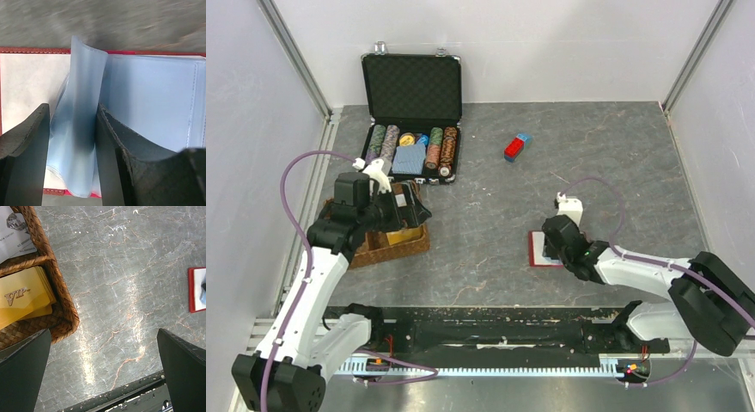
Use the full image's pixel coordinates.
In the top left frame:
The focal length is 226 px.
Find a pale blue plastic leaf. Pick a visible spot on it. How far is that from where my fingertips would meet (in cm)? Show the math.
Where the fingertips would meet: pixel (71, 108), depth ≈ 14.9 cm
Pale blue plastic leaf: pixel (81, 81), depth ≈ 14.6 cm
Forward = object depth − fingertip depth = 14.6 − 14.9 = -0.3 cm
Right of the fingertips ≈ 0.6 cm
Down from the fingertips ≈ -1.7 cm
Distance = √(forward² + right² + down²) = √((-0.3)² + 0.6² + (-1.7)²) = 1.8 cm
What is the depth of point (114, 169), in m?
0.076
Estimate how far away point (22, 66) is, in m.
0.160
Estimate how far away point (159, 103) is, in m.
0.148
